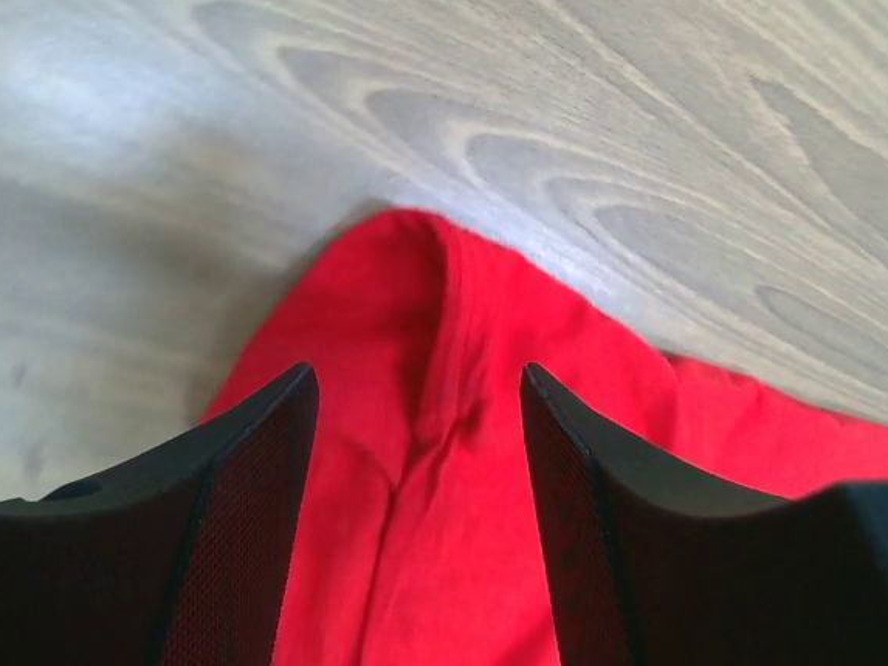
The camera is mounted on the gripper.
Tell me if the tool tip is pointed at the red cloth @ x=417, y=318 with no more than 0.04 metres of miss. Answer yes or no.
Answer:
Yes
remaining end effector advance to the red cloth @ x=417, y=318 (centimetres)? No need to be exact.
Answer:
4
